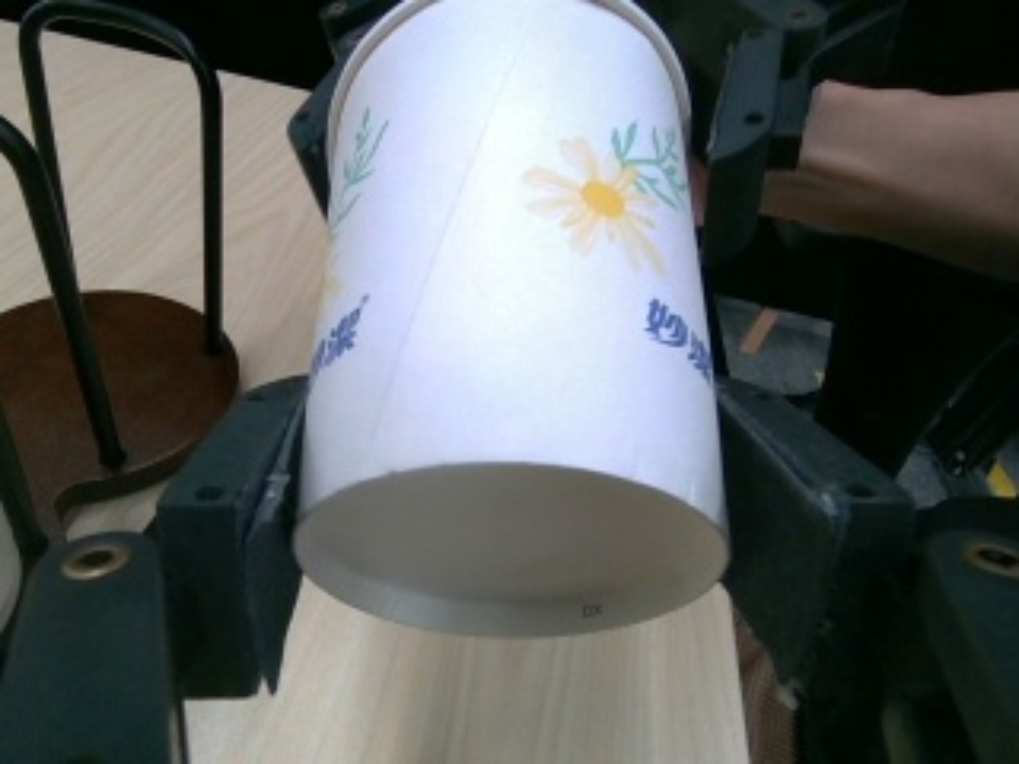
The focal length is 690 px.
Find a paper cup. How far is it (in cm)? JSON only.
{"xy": [514, 517], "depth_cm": 6.9}
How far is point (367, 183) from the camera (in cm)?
8.6
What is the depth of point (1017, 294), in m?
0.357
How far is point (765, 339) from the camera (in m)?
1.540
